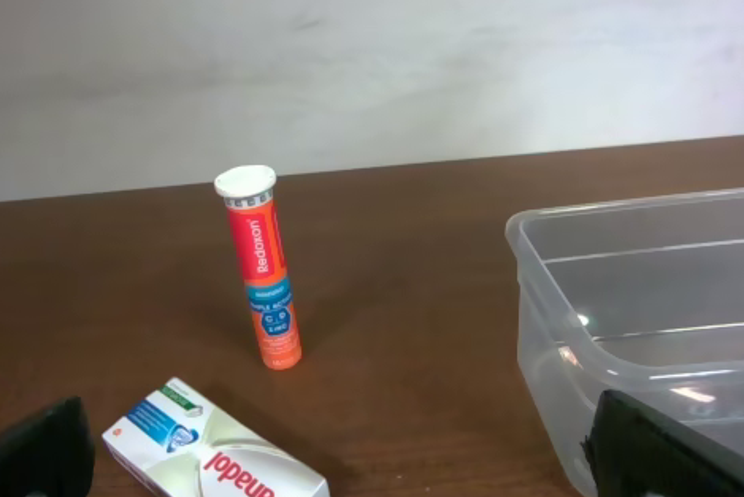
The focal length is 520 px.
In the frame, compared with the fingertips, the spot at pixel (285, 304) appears higher.
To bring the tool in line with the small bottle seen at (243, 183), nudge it left.
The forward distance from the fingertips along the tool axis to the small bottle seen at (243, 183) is 19.3 centimetres.
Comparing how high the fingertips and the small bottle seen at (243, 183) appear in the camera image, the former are lower.
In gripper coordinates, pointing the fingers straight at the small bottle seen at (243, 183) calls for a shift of 5.4 centimetres to the left and 2.3 centimetres down.
